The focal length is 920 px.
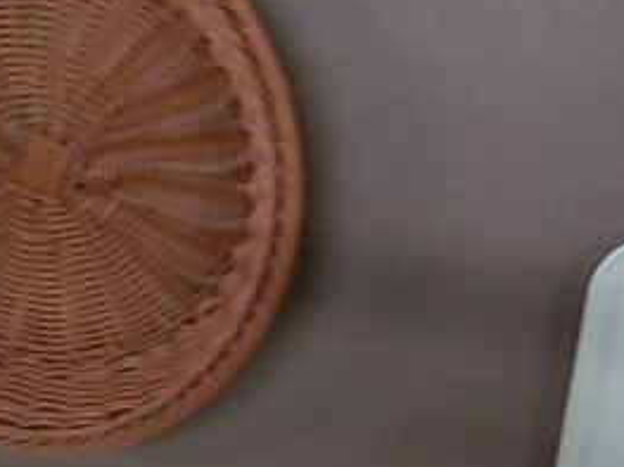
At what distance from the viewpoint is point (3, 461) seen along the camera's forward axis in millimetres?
562

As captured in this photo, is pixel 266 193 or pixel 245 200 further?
pixel 245 200

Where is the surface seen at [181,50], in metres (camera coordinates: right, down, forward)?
(-0.065, -0.091, 0.484)

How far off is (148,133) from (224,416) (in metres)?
0.162

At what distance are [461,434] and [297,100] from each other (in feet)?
0.658

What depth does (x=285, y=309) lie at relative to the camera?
0.507 meters

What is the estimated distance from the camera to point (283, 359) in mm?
513

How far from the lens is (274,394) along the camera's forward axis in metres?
0.517

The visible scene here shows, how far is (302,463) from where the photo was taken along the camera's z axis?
1.707 ft

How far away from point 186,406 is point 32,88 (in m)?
0.185

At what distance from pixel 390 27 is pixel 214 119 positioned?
101mm

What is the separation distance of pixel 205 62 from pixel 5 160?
0.123 meters

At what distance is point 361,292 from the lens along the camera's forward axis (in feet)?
1.631

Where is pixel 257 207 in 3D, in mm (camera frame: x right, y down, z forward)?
(-27, -12, 472)

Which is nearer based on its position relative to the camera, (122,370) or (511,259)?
(511,259)

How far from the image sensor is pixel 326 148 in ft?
1.606

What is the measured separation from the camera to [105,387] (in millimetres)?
508

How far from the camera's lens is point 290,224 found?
441 millimetres

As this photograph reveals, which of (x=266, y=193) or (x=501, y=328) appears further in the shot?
(x=501, y=328)

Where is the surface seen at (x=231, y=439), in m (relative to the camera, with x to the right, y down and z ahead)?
(-0.046, 0.119, 0.527)

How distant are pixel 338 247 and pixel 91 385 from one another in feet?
0.512
